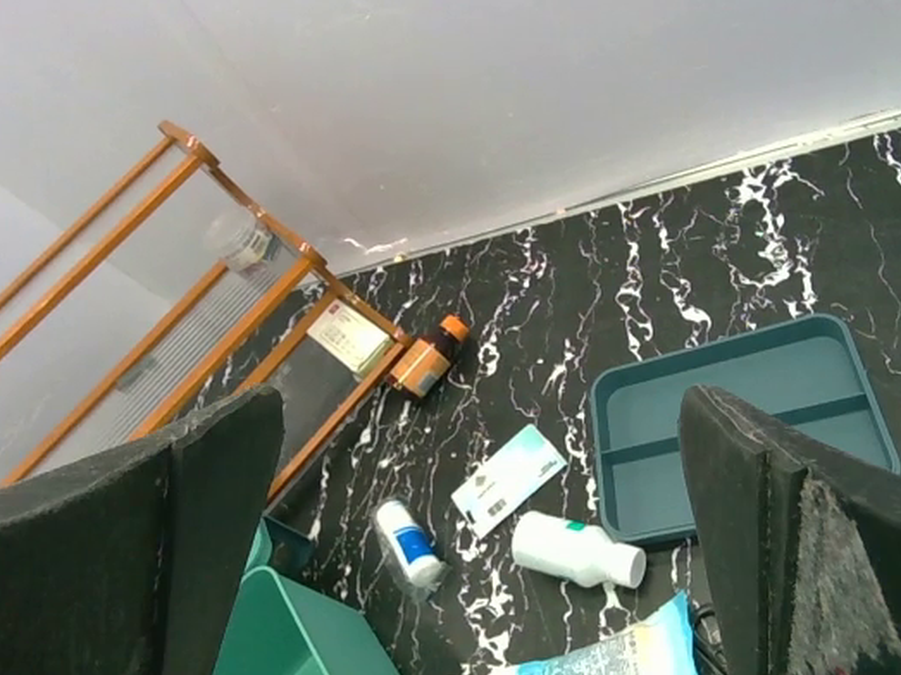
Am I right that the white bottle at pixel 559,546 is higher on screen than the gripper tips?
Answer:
No.
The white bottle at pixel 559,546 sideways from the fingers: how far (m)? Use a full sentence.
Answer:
Seen from the wrist camera, the white bottle at pixel 559,546 is offset from the fingertips by 0.042 metres right.
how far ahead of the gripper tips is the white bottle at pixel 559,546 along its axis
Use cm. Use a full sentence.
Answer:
Depth-wise, along the approach, the white bottle at pixel 559,546 lies in front of the fingers by 11.2 centimetres.
